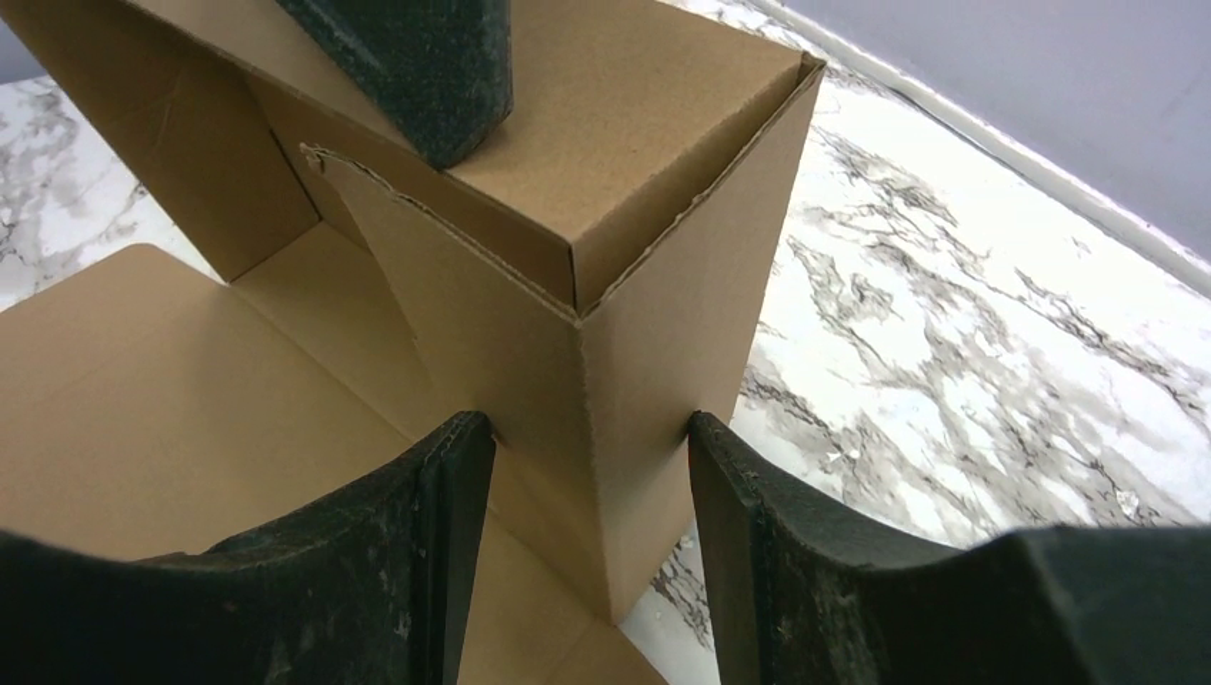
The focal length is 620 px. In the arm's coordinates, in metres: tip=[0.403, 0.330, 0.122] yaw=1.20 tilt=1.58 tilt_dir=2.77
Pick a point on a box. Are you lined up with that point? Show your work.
Box: pixel (527, 286)
Where the gripper would land, going straight down: (585, 580)
Gap right in the image: about -0.007 m
Gap up in the image: about -0.023 m (measured parallel to the ground, though from here the point appears above the landing spot)
Image right, in the arm's axes = (cos(yaw), sin(yaw)) = (cos(1.20), sin(1.20)) = (0.362, 0.932)
Image up, in the arm's axes = (-sin(yaw), cos(yaw)) = (-0.932, 0.362)
Move = gap right * image right + gap up * image up = -0.007 * (0.362, 0.932) + (-0.023) * (-0.932, 0.362) = (0.019, -0.015) m
New position = tip + move = (0.403, 0.330) + (0.019, -0.015) = (0.422, 0.315) m
Distance to move = sqrt(0.019^2 + (-0.015)^2) = 0.024 m
Lined up (within 0.02 m)? 0.024 >= 0.02, so no
